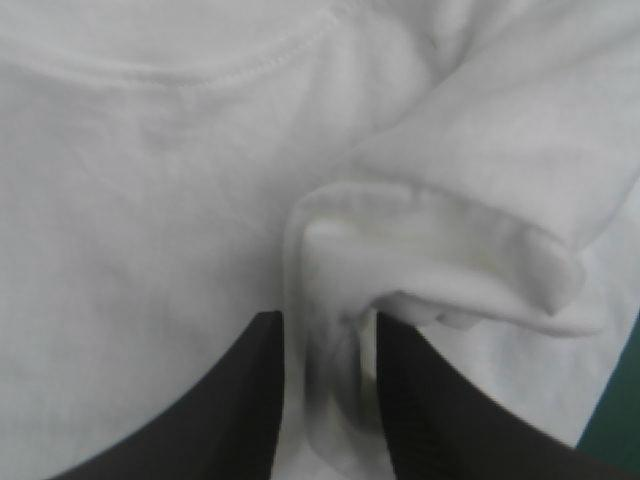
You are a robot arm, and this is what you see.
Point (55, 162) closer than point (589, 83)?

no

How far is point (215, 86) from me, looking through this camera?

approximately 13.4 cm

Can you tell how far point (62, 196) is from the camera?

approximately 14.9 cm

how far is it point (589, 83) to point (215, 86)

approximately 9.4 cm

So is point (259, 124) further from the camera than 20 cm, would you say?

no

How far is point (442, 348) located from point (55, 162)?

approximately 12.4 cm

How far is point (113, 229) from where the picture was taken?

approximately 15.0 cm

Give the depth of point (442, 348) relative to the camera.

approximately 13.8 cm

